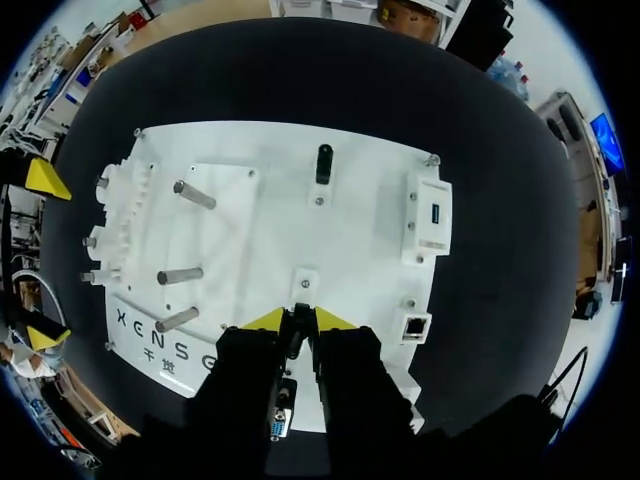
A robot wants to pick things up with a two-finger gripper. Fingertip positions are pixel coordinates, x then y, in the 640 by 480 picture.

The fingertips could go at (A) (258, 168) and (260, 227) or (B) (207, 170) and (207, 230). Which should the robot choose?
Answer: B

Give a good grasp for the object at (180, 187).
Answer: [[181, 328], [252, 227]]

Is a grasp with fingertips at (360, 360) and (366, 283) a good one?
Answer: No

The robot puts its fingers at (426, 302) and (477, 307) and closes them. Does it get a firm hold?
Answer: No

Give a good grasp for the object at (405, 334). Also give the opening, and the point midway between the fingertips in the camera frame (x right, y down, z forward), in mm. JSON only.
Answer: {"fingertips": [[378, 322], [432, 323]], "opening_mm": 44, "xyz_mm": [68, 62, 127]}

